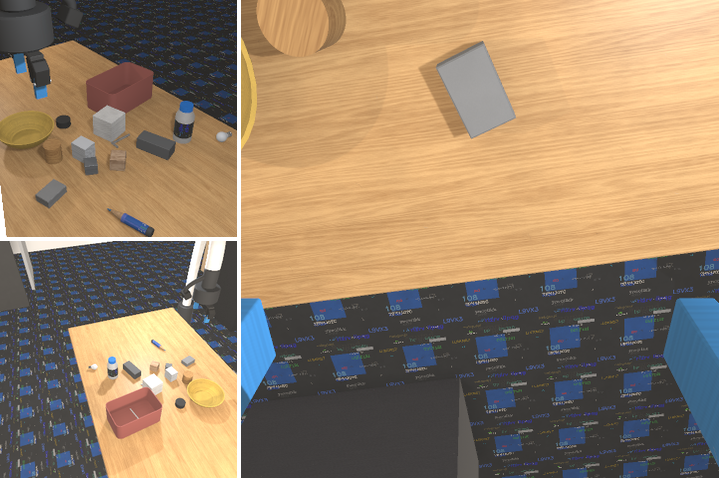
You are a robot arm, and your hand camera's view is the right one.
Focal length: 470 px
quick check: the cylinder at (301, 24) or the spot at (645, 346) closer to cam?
The cylinder at (301, 24)
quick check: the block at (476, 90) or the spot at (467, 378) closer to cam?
The block at (476, 90)
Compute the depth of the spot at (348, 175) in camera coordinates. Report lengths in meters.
0.341 meters
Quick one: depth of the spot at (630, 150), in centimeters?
33.5 centimeters
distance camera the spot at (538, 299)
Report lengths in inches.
54.7 inches
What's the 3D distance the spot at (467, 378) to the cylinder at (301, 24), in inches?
55.3 inches
